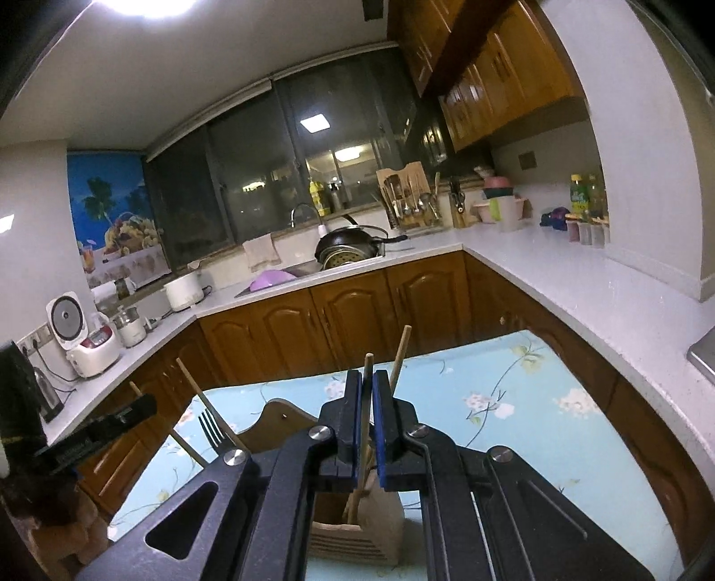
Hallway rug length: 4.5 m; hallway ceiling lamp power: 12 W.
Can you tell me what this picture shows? A gripper reaches toward a container of utensils on a cloth-covered table in a kitchen with wooden cabinets and pale countertops.
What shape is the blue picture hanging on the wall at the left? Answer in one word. Rectangular
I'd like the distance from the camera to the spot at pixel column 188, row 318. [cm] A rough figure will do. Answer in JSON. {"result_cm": 127}
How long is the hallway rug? The hallway rug is 4.5 m long.
